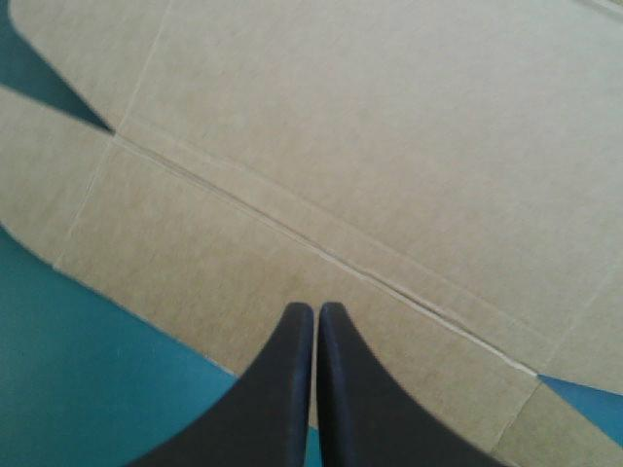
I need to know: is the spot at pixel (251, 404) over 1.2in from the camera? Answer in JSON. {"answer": true}
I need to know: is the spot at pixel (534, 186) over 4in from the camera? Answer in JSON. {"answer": true}
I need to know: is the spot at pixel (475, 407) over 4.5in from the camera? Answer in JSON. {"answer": true}
